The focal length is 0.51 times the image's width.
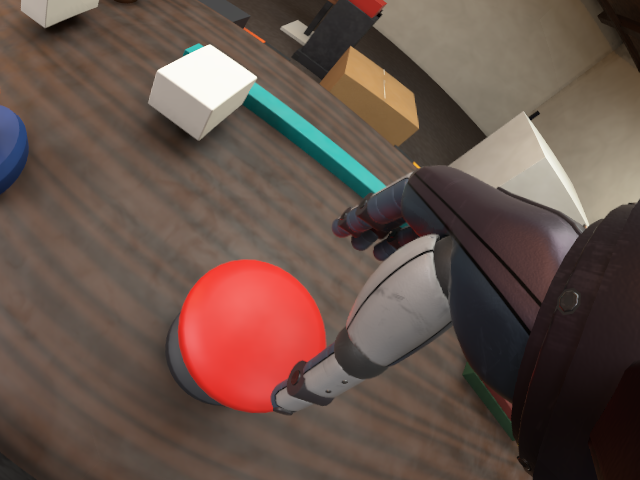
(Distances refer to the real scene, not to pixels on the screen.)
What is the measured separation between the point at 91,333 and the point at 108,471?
0.381ft

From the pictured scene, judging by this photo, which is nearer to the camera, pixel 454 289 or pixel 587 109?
pixel 454 289

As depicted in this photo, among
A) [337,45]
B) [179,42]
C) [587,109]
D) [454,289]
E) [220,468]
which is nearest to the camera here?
[454,289]

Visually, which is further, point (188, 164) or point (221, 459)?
point (188, 164)

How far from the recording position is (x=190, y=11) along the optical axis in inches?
18.51

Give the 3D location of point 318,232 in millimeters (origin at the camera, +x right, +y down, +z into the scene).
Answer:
(-2, -9, 408)

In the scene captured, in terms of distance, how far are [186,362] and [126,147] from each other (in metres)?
0.255

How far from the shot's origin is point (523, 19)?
2936 millimetres

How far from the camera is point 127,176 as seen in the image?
0.959 feet

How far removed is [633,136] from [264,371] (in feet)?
12.094

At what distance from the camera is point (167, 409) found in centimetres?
22.6

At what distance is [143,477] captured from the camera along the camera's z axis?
0.609 ft

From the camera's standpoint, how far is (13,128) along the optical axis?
20.2 centimetres

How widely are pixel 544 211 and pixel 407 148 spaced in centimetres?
258.6

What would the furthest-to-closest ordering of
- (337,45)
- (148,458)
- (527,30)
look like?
(527,30), (337,45), (148,458)

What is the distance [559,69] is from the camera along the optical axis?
317.3 centimetres

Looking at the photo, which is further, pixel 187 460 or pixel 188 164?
pixel 188 164

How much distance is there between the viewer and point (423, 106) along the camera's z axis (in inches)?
125.56

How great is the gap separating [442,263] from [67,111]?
40.4 cm

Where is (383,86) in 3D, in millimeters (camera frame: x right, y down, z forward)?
(381, -921, 1780)

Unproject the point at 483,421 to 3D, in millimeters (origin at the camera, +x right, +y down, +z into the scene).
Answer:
(271, 301, 434)

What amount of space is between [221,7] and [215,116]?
0.586m

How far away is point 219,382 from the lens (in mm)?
171
